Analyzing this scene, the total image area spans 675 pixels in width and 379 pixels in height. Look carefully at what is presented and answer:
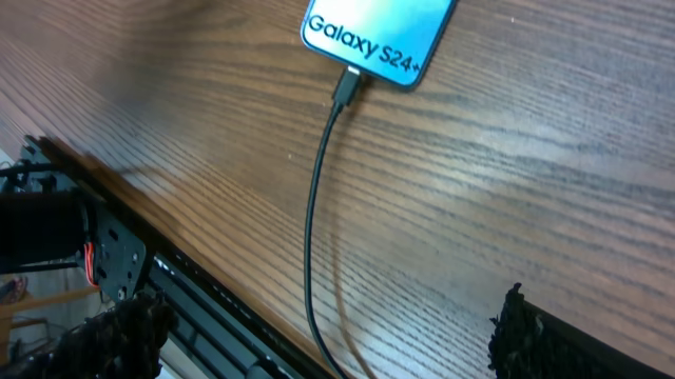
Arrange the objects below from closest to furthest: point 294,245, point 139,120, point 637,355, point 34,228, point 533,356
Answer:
point 533,356
point 637,355
point 294,245
point 34,228
point 139,120

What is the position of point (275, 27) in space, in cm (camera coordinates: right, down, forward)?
(-4.4, -12.0, 25.6)

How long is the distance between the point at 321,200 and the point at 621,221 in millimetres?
168

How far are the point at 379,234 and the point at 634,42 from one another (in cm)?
16.4

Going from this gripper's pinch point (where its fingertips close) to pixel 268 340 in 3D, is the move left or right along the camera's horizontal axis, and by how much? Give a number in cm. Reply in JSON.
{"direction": "left", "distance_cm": 4.7}

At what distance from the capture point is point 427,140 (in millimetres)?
207

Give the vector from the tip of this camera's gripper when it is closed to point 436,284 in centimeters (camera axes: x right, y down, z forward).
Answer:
(6.2, 2.4, 11.2)

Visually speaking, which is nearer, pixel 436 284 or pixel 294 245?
pixel 436 284

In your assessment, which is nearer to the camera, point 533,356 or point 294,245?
point 533,356

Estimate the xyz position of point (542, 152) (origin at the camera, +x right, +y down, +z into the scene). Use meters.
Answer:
(0.111, -0.019, 0.181)

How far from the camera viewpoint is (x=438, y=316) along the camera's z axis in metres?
0.206

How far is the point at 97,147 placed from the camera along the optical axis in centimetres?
35.7

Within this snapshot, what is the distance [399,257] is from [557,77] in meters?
0.133

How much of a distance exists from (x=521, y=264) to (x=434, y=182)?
0.214 ft

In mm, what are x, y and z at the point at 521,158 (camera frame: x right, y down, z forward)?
(102, -16, 186)

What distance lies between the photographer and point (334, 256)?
236 millimetres

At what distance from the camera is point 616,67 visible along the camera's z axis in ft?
0.548

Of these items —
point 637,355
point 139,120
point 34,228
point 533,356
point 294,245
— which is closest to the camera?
point 533,356

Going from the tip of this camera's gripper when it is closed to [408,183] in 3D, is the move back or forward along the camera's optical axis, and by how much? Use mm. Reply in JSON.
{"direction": "forward", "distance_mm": 118}

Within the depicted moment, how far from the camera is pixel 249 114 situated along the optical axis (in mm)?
267

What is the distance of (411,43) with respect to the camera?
7.98 inches

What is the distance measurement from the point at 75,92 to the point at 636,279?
0.504 metres

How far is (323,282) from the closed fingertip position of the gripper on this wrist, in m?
0.149

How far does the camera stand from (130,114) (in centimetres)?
33.3

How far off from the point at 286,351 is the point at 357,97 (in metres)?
0.183

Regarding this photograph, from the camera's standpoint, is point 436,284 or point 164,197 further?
point 164,197

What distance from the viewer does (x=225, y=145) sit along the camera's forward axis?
0.279 meters
